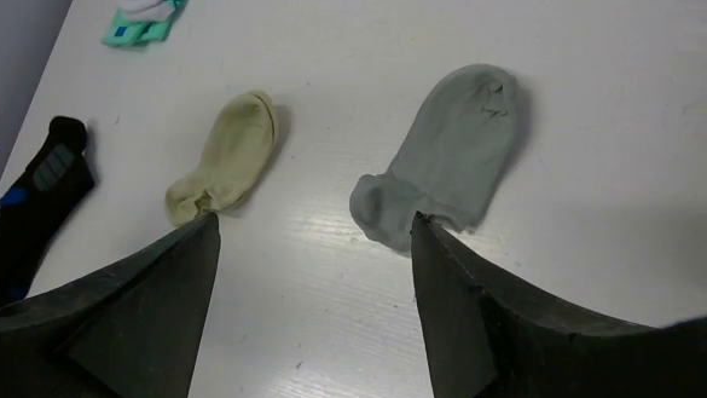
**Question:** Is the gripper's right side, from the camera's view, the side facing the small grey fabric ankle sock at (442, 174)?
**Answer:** yes

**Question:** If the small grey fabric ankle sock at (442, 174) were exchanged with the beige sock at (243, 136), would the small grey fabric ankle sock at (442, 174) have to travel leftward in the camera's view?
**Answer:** yes

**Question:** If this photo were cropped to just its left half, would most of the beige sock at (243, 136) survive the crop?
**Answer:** yes

